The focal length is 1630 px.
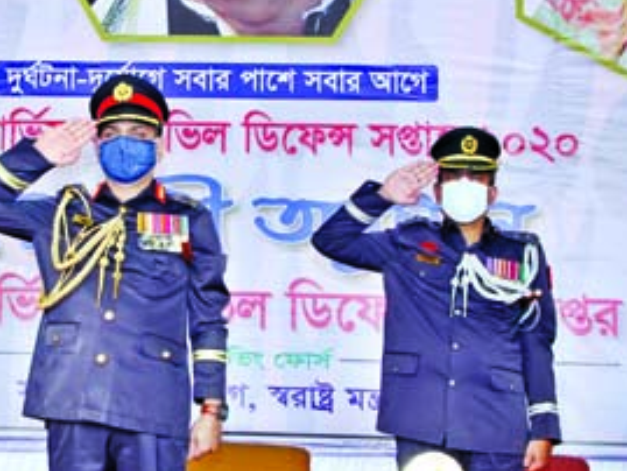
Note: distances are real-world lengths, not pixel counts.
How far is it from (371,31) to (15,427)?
209 cm

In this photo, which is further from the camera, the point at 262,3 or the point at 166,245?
the point at 262,3

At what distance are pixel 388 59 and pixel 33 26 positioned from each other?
1.43 m

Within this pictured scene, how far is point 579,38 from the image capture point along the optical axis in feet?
21.0

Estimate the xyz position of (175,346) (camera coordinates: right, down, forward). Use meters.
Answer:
(-0.34, 0.28, 4.08)

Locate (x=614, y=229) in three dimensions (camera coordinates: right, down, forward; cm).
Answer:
(117, -2, 633)

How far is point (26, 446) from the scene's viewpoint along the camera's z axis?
634 centimetres

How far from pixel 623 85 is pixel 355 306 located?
1363mm

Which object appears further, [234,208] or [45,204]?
[234,208]

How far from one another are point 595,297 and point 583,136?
631mm

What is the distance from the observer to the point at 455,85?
6430 mm

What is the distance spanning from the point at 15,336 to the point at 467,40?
2.12 meters

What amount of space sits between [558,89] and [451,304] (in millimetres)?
2041

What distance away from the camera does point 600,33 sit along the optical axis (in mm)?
6399

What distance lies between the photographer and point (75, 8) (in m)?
6.55

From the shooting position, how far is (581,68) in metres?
6.39

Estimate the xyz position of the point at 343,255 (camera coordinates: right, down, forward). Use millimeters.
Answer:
(86, 56, 4645)

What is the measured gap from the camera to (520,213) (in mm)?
6366

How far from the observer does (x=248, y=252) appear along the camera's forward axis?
644 cm

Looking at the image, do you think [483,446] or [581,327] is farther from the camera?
[581,327]

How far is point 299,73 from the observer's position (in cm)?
646
